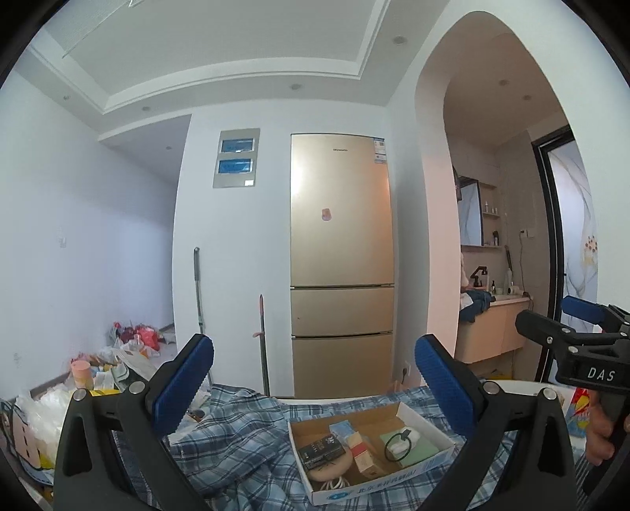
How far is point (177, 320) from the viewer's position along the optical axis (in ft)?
5.271

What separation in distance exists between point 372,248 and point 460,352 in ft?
3.234

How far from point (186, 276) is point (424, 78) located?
7.124 feet

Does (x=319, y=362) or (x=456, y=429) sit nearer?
(x=456, y=429)

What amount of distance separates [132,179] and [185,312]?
2.198 m

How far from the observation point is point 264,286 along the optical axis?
1.657 metres

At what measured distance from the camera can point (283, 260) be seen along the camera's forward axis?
166.8 cm

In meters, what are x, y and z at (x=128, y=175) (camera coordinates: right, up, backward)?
(-2.405, 1.159, -2.269)

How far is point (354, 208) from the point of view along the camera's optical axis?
3.872ft

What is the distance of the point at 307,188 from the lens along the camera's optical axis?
1.166m

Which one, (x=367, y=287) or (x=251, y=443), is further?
(x=367, y=287)

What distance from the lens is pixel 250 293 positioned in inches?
64.95

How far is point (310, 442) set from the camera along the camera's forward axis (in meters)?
0.357

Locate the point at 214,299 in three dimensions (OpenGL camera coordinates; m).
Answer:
(-0.721, -0.248, -1.631)

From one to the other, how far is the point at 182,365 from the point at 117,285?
124.68 inches

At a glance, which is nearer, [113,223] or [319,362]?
[319,362]

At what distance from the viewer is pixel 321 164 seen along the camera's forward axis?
1171 mm

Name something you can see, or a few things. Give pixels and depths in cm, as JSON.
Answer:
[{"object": "cardboard tray", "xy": [370, 413], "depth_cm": 41.5}, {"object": "rumpled plaid cloth", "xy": [236, 444], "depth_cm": 31.3}]
